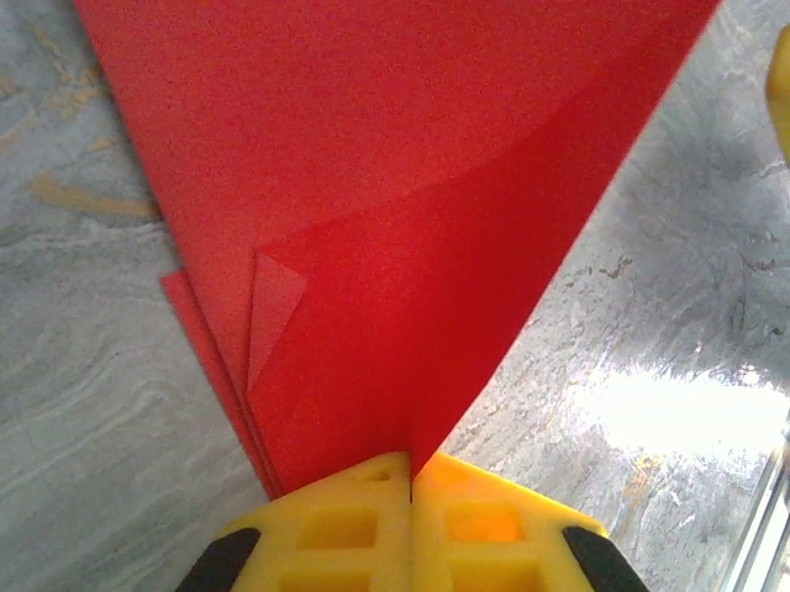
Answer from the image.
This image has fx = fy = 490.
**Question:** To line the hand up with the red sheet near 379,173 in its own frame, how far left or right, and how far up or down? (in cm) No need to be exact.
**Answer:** left by 1, then up by 5

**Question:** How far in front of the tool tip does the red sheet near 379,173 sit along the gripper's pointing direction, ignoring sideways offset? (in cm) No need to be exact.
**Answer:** 3

